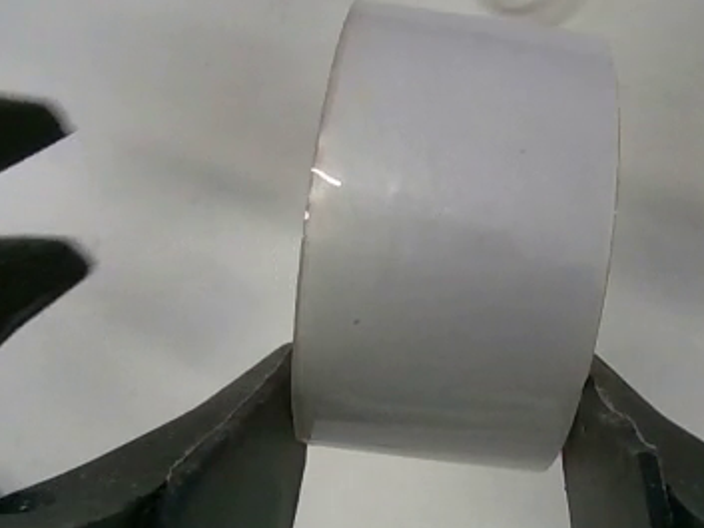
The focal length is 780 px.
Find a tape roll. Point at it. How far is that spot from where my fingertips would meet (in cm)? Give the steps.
Where the fingertips would meet: at (438, 365), depth ≈ 14.9 cm
Tape roll: at (463, 198), depth ≈ 11.4 cm
Forward = object depth − fingertip depth = 11.4 − 14.9 = -3.5 cm
Right of the fingertips ≈ 0.5 cm
Down from the fingertips ≈ -2.8 cm
Straight-line distance = √(forward² + right² + down²) = √((-3.5)² + 0.5² + (-2.8)²) = 4.5 cm
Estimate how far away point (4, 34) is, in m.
0.595
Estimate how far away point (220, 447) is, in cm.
9.6
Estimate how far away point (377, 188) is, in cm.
11.2
